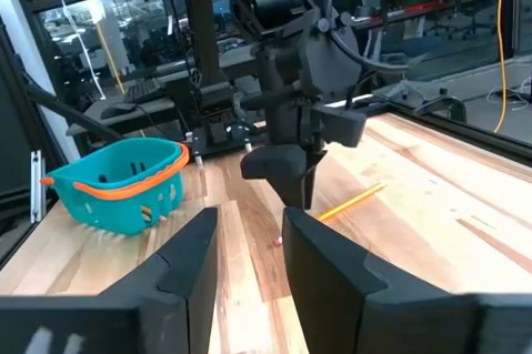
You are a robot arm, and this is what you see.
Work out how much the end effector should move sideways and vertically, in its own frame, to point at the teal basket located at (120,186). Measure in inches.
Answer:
It's 5.5 in left and 5.5 in down.
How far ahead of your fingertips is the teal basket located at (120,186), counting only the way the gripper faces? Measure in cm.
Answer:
Roughly 32.7 cm.
